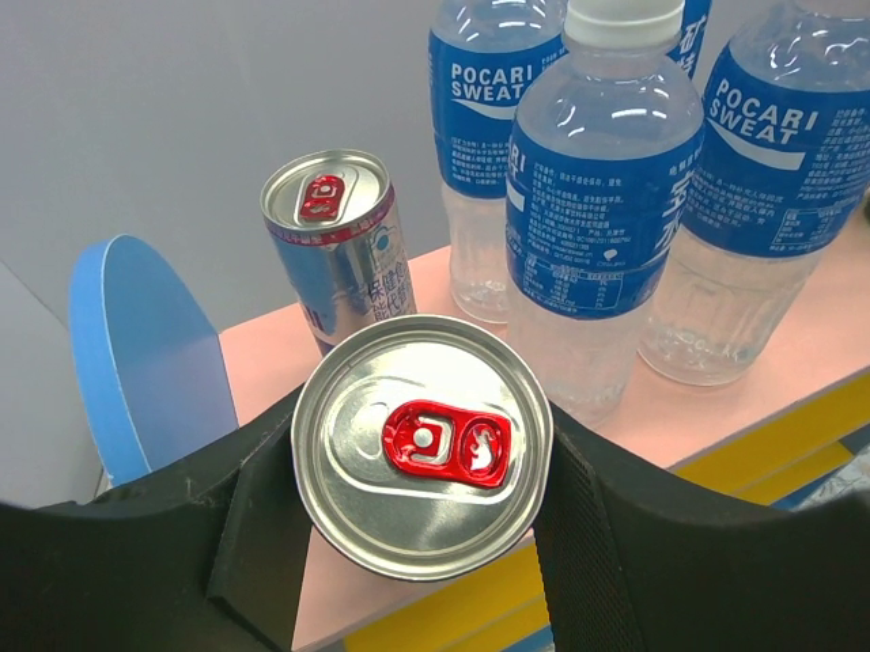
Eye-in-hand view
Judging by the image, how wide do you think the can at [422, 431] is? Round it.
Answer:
Approximately 2 inches.
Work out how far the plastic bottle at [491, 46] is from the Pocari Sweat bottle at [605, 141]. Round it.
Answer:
Approximately 3 inches.
